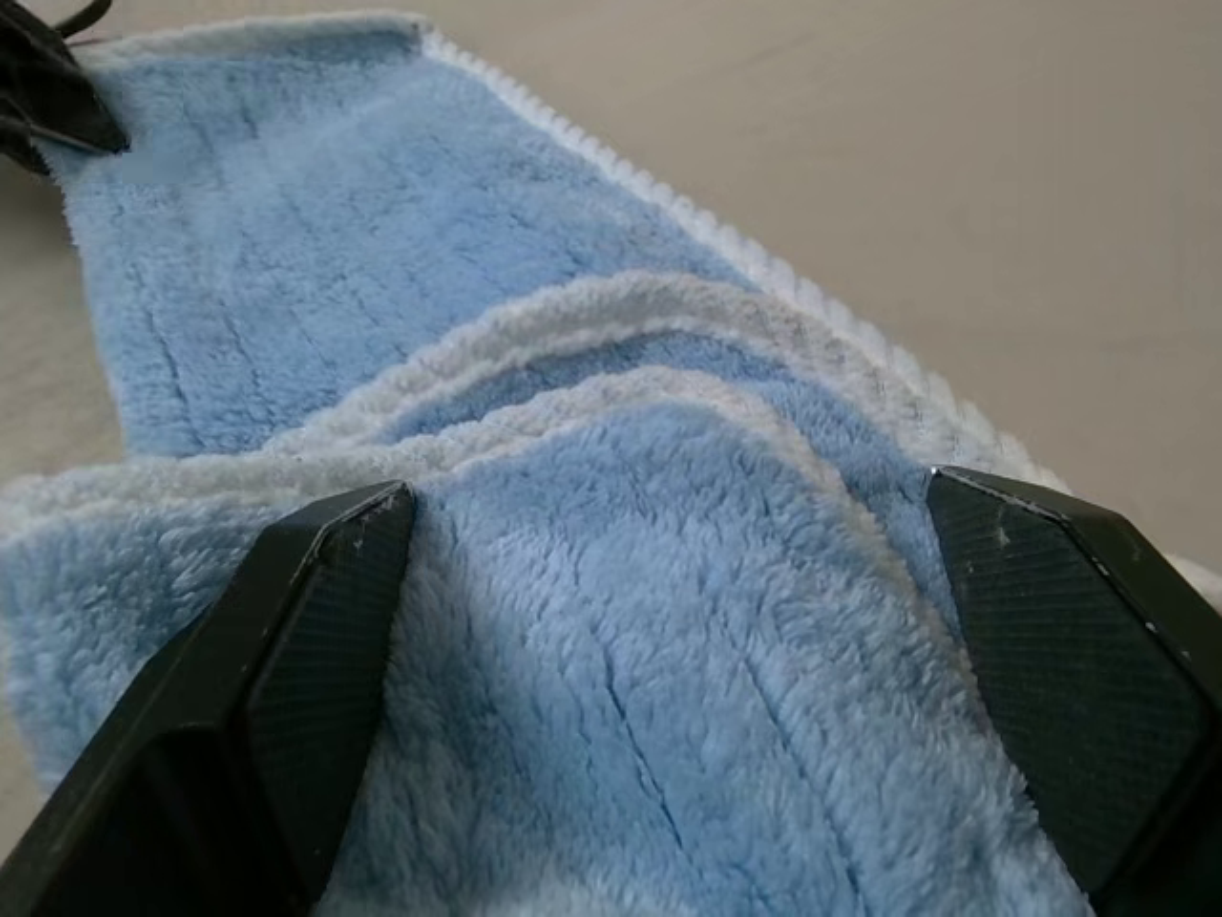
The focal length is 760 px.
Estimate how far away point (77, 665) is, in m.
0.07
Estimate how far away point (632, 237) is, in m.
0.13
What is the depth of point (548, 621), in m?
0.09
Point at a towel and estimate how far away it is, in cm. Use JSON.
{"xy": [680, 692], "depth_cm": 7.8}
